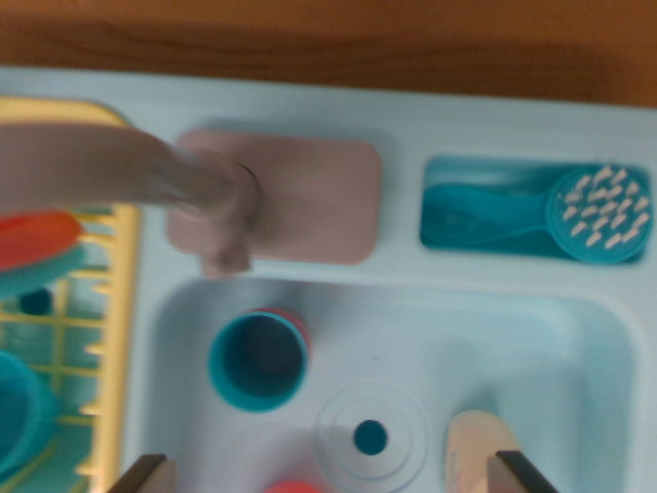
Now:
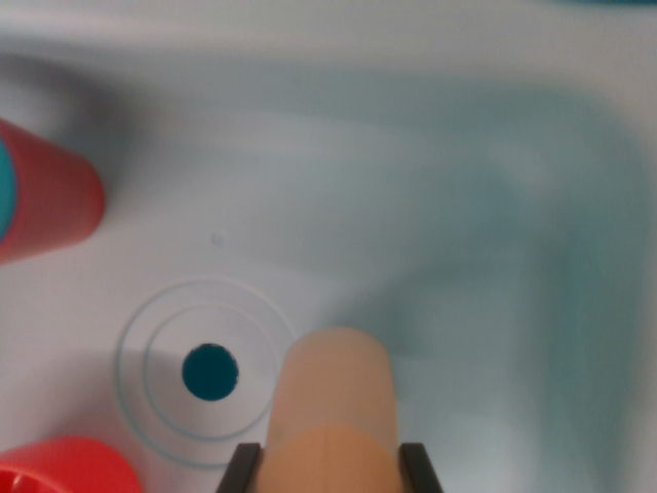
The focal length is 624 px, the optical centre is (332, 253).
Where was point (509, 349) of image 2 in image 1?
[550, 415]
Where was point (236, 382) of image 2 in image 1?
[387, 442]
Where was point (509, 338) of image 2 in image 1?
[550, 408]
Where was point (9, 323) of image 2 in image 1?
[250, 413]
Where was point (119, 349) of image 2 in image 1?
[316, 425]
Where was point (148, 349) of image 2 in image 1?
[333, 425]
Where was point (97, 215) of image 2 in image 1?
[306, 348]
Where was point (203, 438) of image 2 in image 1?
[369, 477]
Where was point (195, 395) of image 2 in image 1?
[362, 452]
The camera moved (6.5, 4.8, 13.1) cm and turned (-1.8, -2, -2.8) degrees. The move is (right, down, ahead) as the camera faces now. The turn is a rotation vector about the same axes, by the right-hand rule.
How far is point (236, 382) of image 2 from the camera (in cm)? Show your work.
Same point in image 1: (387, 442)
Lens distortion: small
With the camera's turn undone = (387, 442) rotated by (1.8, 2, 2.8) degrees = (400, 424)
Shift in x = 400 − 236 = 164 px
Pixels from centre = 400 − 332 = 68 px
Depth = (focal length × move right − pixels from centre × move ahead) / shift = (624 × 6.5 − 68 × 13.1) / 164 = (4056 − 890.8) / 164 = 3165.2 / 164 = 19.3 cm
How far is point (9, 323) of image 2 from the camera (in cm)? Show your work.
Same point in image 1: (250, 413)
Lens distortion: small
With the camera's turn undone = (250, 413) rotated by (1.8, 2, 2.8) degrees = (265, 388)
Shift in x = 265 − 9 = 256 px
Pixels from centre = 265 − 332 = -67 px
Depth = (focal length × move right − pixels from centre × move ahead) / shift = (624 × 6.5 − (-67) × 13.1) / 256 = (4056 − (-877.7)) / 256 = 4933.7 / 256 = 19.3 cm
